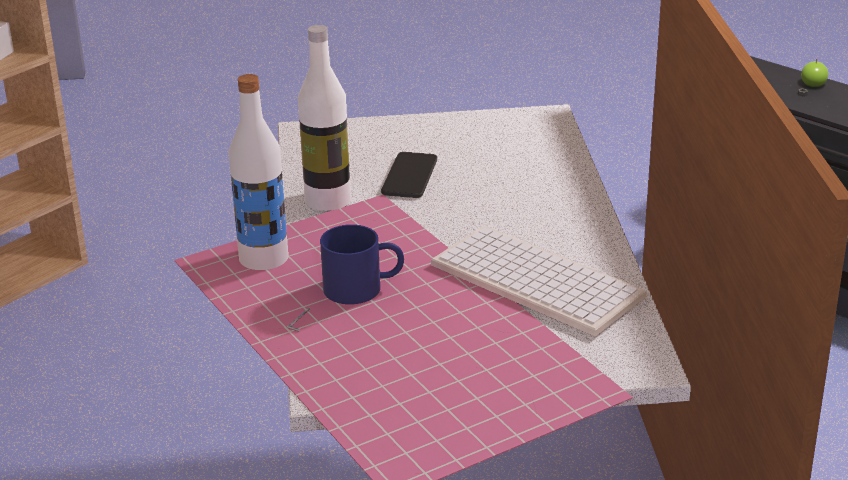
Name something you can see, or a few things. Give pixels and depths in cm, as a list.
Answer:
- mug (354, 263): 210.1 cm
- keyboard (539, 280): 215.1 cm

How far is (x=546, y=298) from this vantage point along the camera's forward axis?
2.110 m

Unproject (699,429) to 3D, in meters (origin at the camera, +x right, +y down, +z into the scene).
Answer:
(0.481, 0.331, 2.560)

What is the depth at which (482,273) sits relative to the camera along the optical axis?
85.46 inches

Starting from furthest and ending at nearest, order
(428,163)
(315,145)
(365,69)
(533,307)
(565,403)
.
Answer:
(365,69) > (428,163) > (315,145) > (533,307) > (565,403)

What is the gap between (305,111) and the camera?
7.516 ft

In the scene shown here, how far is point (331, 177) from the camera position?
234.3 cm

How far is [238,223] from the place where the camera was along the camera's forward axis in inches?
86.49

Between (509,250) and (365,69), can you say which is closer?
(509,250)

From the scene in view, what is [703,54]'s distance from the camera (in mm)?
2372

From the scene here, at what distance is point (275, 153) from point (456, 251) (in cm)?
31.4

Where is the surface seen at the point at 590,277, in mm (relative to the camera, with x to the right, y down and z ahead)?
(245, 55, 2158)

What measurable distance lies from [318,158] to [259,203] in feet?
0.637

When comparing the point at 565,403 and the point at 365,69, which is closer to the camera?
the point at 565,403

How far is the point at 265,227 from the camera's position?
86.02 inches

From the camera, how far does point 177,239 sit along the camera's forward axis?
3.659 m

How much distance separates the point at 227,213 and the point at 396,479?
6.734 feet

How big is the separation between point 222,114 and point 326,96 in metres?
2.038
